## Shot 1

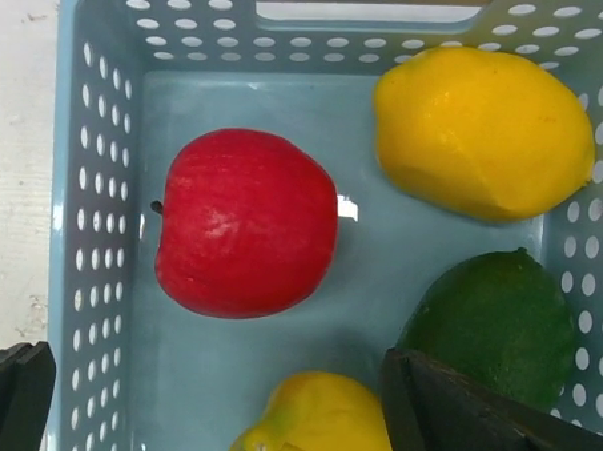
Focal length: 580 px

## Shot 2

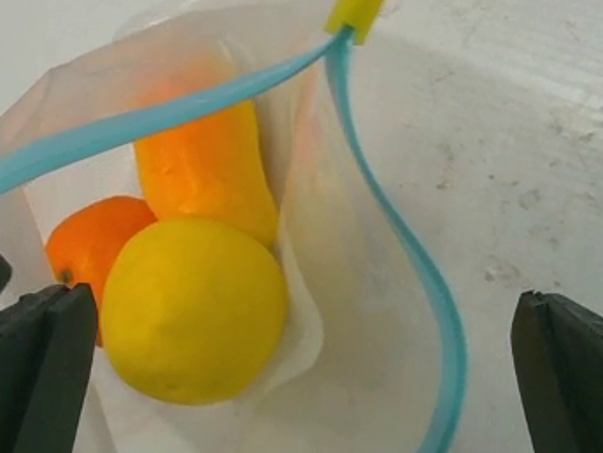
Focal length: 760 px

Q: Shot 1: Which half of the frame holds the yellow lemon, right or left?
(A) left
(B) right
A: B
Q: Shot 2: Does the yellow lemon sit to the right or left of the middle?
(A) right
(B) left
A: B
